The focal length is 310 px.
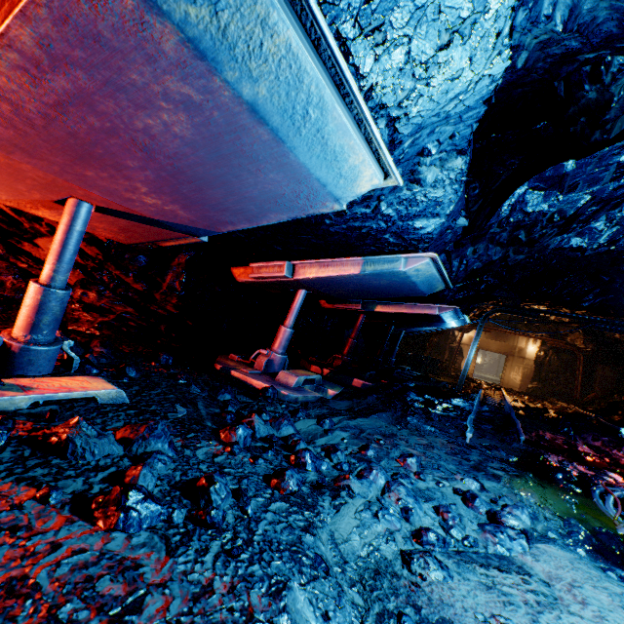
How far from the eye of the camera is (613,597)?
6.08 feet

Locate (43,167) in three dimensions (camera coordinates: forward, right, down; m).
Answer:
(1.90, -1.64, -0.88)

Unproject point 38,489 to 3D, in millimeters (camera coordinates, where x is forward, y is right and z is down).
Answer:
(1364, -1196, 778)

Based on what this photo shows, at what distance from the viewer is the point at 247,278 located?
16.1 feet

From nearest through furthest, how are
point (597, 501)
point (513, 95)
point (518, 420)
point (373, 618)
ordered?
point (373, 618) < point (597, 501) < point (513, 95) < point (518, 420)

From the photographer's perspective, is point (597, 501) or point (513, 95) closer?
point (597, 501)

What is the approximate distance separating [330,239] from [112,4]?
284cm

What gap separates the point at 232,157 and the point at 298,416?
112 inches

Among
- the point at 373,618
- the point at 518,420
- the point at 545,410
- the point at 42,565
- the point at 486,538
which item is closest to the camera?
the point at 42,565

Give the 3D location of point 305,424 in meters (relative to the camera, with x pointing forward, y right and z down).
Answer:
(3.59, -0.07, 1.30)

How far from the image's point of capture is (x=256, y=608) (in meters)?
1.17

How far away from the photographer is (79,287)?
455cm

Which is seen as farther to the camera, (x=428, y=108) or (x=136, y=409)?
(x=136, y=409)

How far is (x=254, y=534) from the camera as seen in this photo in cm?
153

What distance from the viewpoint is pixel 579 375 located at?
17.8 metres

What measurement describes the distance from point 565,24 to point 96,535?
14.9 ft

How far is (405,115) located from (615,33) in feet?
9.50

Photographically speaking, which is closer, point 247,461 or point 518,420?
point 247,461

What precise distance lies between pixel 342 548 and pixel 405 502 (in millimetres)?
814

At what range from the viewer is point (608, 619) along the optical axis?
1.65 metres

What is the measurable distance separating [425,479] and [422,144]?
2877mm

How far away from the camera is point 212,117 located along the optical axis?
1.42 meters

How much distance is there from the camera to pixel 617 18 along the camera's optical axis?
2650 millimetres
